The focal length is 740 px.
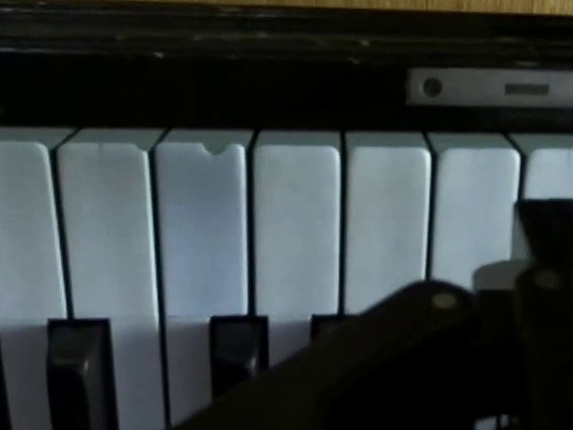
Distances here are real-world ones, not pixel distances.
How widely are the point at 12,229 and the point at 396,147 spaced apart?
9.9cm

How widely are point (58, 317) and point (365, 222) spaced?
0.084 meters

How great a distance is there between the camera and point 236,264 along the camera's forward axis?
200mm

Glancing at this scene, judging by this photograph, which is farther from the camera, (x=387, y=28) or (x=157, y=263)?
(x=387, y=28)

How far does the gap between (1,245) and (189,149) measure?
5.4 cm

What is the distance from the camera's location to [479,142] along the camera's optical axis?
193 millimetres

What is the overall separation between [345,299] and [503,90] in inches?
2.89

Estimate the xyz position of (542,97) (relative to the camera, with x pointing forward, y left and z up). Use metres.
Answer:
(0.201, -0.073, 0.033)

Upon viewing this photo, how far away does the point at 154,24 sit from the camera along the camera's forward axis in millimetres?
221

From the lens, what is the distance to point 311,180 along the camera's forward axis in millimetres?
191

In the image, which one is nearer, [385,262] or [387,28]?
[385,262]

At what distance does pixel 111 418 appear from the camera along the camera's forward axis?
215 millimetres

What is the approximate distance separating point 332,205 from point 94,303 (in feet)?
0.221

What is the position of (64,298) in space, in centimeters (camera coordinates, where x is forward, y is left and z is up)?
(20.5, 5.6, -2.1)

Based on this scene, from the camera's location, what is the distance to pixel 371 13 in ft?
0.785

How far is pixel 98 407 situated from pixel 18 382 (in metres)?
0.023

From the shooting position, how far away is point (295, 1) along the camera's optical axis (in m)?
0.902

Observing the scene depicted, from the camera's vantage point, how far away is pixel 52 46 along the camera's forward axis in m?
0.205

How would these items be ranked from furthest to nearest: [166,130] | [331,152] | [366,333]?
[166,130]
[331,152]
[366,333]

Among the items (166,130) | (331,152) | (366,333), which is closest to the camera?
(366,333)

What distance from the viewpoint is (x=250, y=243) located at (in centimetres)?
19.9

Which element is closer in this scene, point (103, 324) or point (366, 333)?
point (366, 333)

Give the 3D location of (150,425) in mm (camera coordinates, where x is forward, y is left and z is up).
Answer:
(218, 37, -58)
